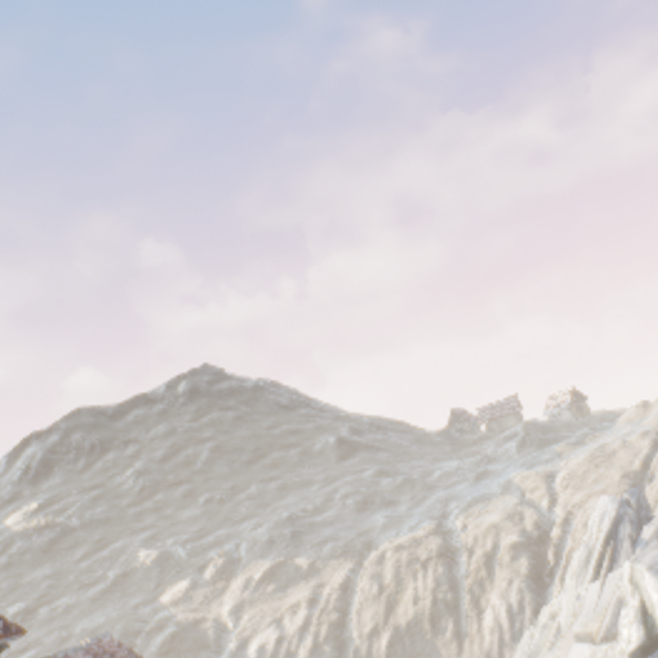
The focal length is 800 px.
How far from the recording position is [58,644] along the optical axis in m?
75.7

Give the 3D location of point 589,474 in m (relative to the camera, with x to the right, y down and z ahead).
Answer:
(23.65, 12.93, 69.99)

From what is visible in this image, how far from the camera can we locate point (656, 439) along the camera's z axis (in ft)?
230

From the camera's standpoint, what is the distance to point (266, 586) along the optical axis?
75.9 meters

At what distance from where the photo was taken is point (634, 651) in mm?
37345

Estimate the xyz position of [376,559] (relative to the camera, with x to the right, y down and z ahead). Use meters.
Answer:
(4.66, 20.06, 70.75)

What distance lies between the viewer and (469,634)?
5613 centimetres

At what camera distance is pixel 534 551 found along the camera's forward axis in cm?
6125

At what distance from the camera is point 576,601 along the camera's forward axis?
4638 centimetres

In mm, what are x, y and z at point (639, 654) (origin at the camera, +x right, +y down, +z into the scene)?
(14962, 15440, 37294)

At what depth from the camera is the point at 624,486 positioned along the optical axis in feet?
204

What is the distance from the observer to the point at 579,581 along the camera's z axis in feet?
155
